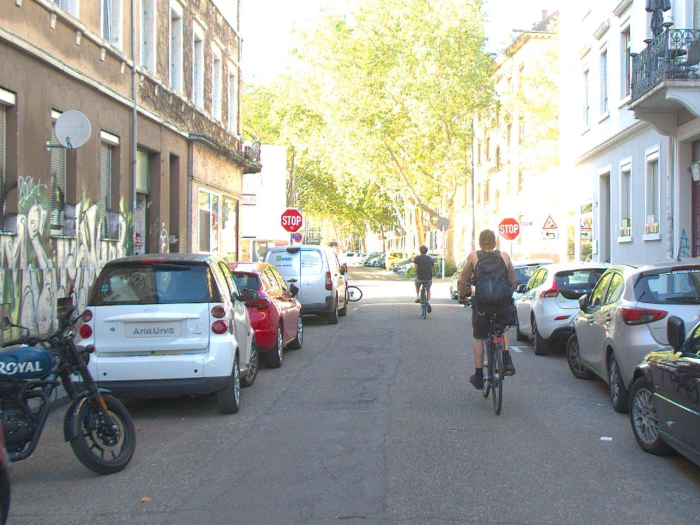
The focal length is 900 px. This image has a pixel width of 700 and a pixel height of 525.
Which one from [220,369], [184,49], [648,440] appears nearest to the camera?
[648,440]

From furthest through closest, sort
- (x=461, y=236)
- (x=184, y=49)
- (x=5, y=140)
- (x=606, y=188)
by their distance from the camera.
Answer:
(x=461, y=236) > (x=606, y=188) > (x=184, y=49) > (x=5, y=140)

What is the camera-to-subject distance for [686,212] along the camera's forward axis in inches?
742

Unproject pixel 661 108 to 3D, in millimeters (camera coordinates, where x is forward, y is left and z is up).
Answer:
(18991, -6767, 3193)

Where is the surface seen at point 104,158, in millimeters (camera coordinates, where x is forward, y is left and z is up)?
(18820, 4981, 2015)

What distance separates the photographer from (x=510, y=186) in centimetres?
6356

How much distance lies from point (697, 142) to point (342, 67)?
3995 centimetres

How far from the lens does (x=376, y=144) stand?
57817 millimetres

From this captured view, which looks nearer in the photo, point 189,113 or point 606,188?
point 189,113

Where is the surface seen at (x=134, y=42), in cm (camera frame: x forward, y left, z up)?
(2005, 466, 458)

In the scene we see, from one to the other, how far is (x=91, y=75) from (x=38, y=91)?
2.47 m

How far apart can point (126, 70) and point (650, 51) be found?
11.0 metres

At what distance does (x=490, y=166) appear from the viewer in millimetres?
69224

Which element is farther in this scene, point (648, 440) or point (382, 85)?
point (382, 85)

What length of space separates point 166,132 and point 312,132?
165 ft

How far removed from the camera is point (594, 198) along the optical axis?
1086 inches

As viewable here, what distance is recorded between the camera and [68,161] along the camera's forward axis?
16821mm

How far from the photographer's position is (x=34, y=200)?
1501cm

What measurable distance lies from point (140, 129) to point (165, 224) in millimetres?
2934

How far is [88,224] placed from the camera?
17.5 meters

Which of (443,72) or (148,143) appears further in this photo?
(443,72)

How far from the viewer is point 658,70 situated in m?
17.4

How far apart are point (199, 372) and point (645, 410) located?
4.18 m
